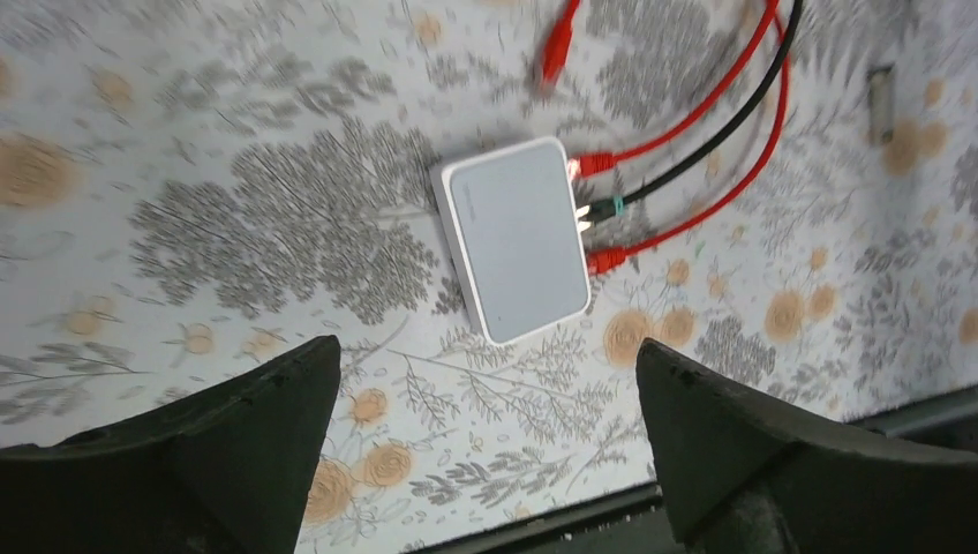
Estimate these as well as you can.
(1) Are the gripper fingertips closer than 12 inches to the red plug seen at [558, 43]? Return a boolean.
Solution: true
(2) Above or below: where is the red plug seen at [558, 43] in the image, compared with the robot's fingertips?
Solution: above
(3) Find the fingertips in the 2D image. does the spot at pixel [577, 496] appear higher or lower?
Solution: lower
